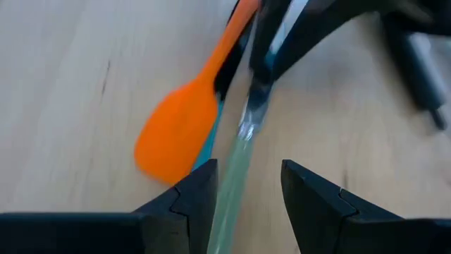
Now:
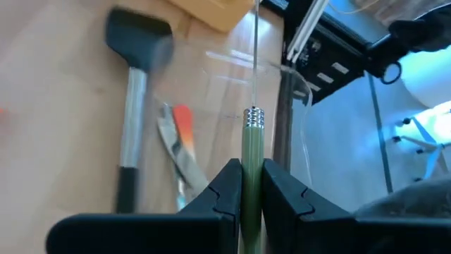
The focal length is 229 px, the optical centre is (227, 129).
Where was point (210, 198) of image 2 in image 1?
on the gripper
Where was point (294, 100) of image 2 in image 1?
out of view
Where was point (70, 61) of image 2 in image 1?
out of view
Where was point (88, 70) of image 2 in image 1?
out of view
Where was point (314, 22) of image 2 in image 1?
out of view
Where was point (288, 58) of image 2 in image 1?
out of view
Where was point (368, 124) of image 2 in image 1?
out of view
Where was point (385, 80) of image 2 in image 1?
out of view
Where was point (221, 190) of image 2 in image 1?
on the gripper
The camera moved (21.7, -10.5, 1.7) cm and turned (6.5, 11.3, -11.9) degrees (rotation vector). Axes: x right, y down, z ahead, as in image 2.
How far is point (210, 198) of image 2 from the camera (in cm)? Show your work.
Same point in image 1: it moves with the camera, so can't triangulate
Depth ≈ 6.7 cm
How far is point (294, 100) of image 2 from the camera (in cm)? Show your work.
Same point in image 1: out of view, so can't triangulate
Depth ≈ 40.0 cm
